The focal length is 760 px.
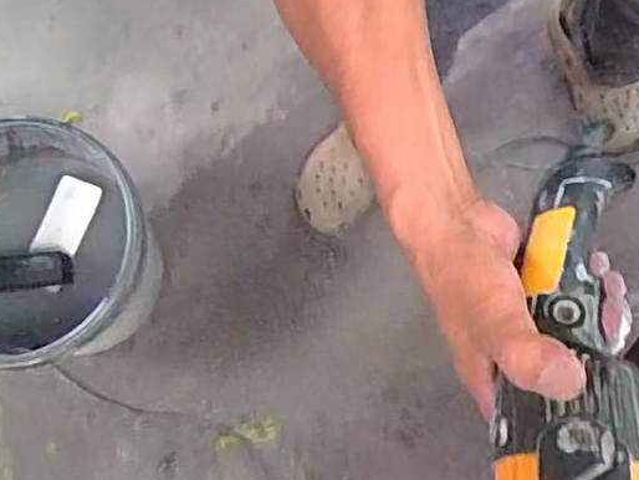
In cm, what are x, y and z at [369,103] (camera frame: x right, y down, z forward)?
(2.8, -7.6, 42.2)

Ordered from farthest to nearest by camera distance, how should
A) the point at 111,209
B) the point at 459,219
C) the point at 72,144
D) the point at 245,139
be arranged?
the point at 245,139 > the point at 111,209 > the point at 72,144 > the point at 459,219

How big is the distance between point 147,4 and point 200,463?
79.6 centimetres

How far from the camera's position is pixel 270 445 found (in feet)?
3.75

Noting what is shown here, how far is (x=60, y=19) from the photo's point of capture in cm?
137.6

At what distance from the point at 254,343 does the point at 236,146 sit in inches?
13.08

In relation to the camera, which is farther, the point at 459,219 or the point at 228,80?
the point at 228,80

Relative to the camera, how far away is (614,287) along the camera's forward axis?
408 millimetres

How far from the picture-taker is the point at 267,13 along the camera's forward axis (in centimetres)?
133.7

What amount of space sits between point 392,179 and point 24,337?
778 mm

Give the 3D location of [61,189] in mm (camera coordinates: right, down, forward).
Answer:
(-384, -75, 1127)

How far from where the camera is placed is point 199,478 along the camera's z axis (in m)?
1.13

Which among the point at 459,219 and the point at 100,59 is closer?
the point at 459,219

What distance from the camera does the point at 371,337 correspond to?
3.873 ft

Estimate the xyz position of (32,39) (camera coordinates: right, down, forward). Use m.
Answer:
(-0.520, -0.364, 1.366)

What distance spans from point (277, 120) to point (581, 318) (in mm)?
954

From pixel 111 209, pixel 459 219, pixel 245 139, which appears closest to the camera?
pixel 459 219

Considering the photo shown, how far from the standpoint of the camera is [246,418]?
1.15 m

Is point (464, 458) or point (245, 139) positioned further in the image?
point (245, 139)

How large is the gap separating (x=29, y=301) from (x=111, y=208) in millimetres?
176

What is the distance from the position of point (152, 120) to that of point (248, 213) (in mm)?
244

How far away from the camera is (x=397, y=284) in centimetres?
120.3

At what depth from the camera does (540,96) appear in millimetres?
1293
